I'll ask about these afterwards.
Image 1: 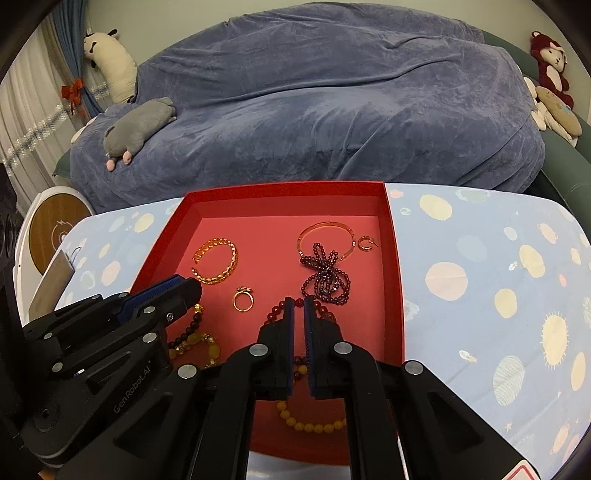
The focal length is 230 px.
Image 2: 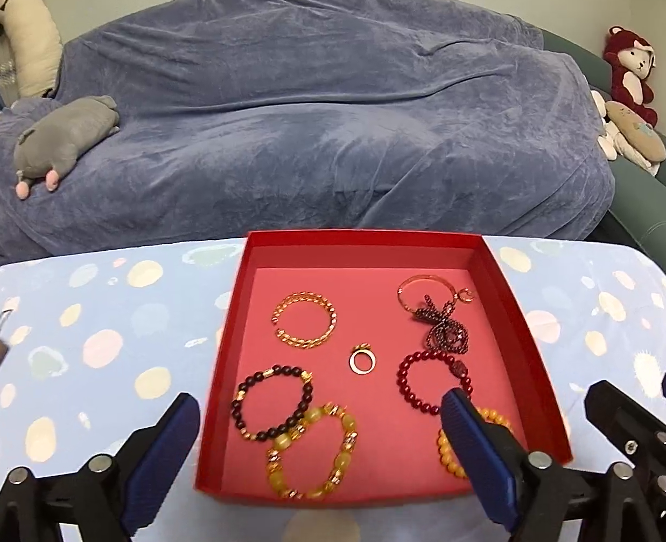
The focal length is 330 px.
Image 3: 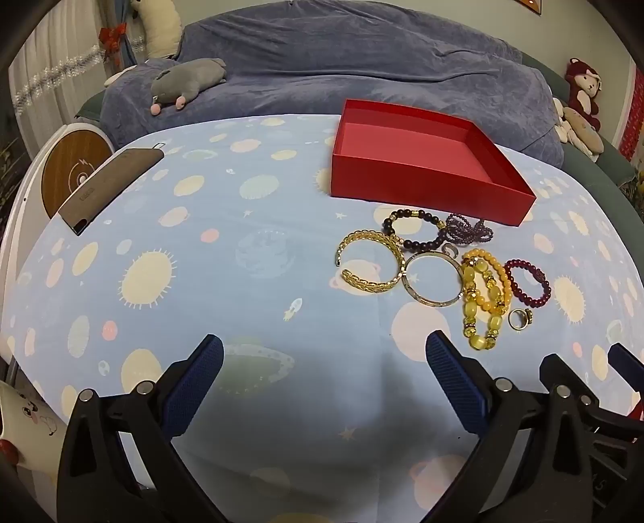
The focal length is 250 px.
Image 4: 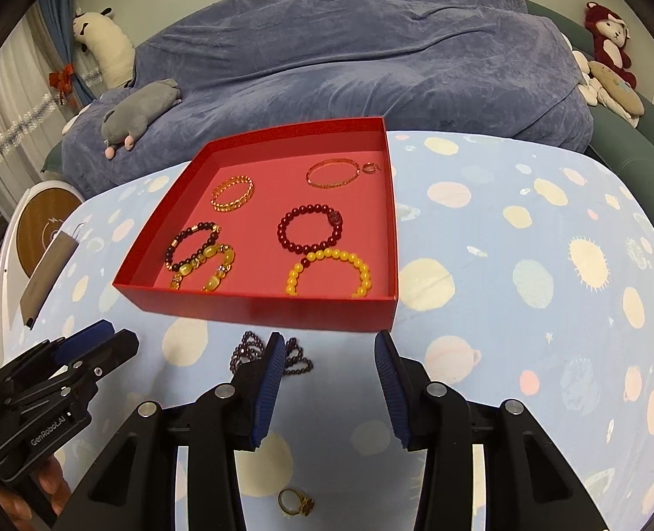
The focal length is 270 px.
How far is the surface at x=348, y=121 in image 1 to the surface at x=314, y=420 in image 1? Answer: It comes to 703 mm.
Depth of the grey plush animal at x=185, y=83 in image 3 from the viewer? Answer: Maybe 717 mm.
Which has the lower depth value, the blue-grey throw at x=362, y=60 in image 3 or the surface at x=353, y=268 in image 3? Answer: The surface at x=353, y=268 in image 3 is nearer.
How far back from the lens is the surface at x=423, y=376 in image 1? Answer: 60 mm, roughly.
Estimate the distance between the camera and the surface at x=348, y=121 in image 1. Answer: It's about 599 mm away.
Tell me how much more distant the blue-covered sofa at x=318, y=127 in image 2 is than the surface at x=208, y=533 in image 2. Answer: Estimated 647 mm.
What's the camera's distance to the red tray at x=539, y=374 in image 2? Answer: Around 209 mm.
